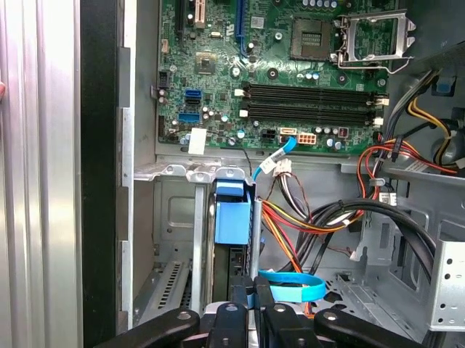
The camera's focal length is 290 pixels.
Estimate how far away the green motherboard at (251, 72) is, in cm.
31.6
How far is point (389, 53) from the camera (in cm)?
29.7
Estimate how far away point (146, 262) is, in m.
0.29
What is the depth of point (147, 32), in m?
0.26
